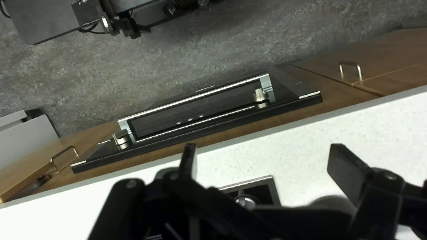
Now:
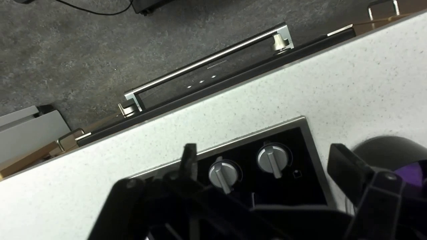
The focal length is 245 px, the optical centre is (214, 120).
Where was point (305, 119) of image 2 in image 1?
[272, 178]
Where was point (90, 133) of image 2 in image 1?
[85, 161]
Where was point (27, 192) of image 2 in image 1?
[27, 219]
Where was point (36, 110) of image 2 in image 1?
[25, 115]
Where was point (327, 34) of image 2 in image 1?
[299, 97]
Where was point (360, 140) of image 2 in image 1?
[315, 197]
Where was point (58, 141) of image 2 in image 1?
[52, 160]
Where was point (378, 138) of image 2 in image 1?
[329, 197]
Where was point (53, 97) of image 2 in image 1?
[42, 101]
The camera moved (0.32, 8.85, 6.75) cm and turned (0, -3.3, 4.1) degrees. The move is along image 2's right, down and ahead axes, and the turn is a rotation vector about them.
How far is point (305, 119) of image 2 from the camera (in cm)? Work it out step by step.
Same point in image 1: (272, 178)
Lens distortion: small
With the camera's turn undone = (272, 178) rotated by (0, 3.3, -4.1) degrees = (291, 174)
Disparity in y = 174 − 119 = 55 px
Pixels from centre = 174 − 120 = 54 px
Depth = (focal length × move down − pixels from centre × move ahead) / disparity = (245 × 8.85 − 54 × 6.75) / 55 = (2168.25 − 364.5) / 55 = 1803.75 / 55 = 32.8 cm
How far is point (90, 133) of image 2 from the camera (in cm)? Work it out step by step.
Same point in image 1: (85, 161)
Lens distortion: small
With the camera's turn undone = (85, 161) rotated by (0, 3.3, -4.1) degrees = (106, 168)
Disparity in y = 168 − 133 = 35 px
Pixels from centre = 168 − 120 = 48 px
Depth = (focal length × move down − pixels from centre × move ahead) / disparity = (245 × 8.85 − 48 × 6.75) / 35 = (2168.25 − 324) / 35 = 1844.25 / 35 = 52.7 cm
